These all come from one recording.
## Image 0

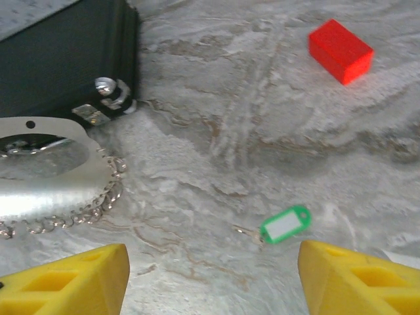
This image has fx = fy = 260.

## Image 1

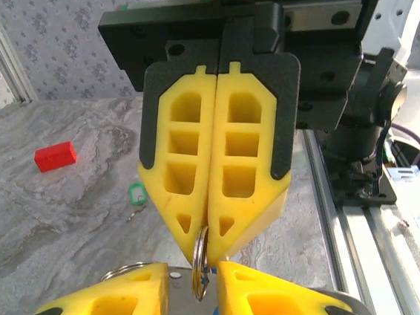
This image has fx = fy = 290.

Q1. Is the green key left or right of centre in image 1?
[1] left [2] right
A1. [1]

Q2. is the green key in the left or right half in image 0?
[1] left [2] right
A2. [2]

